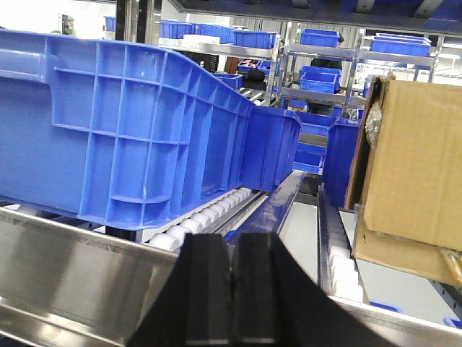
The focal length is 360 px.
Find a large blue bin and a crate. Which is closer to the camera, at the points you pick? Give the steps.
Large blue bin: pixel (343, 130), depth ≈ 69.8 cm
Crate: pixel (112, 142), depth ≈ 33.5 cm
Depths: 33.5 < 69.8
Closer: crate
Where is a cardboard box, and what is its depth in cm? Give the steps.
Location: (406, 180)
Edge pixels: (403, 81), (403, 270)
Span in the image = 270 − 81 = 189 px
Physical span ≈ 20.0 cm
Distance from the camera = focal length × physical span ÷ span in the image = 360 × 20.0 ÷ 189 = 38.1 cm
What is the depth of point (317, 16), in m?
0.999
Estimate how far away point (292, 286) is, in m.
0.083
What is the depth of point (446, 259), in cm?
36.4
